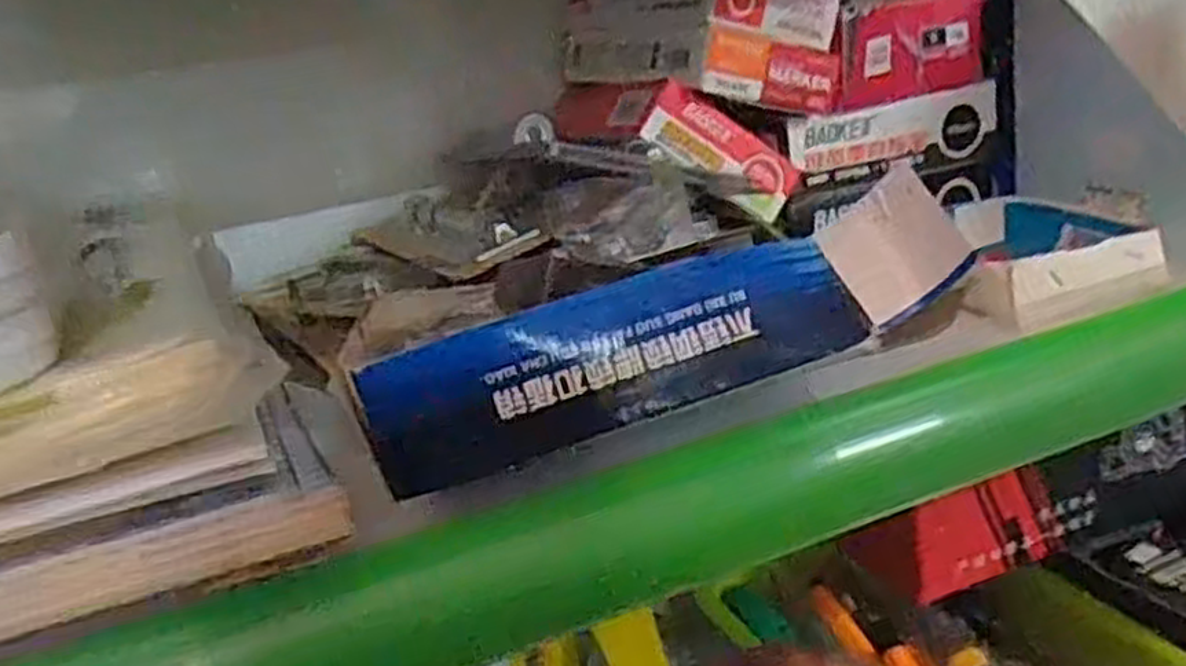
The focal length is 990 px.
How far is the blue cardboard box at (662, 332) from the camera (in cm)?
30.1
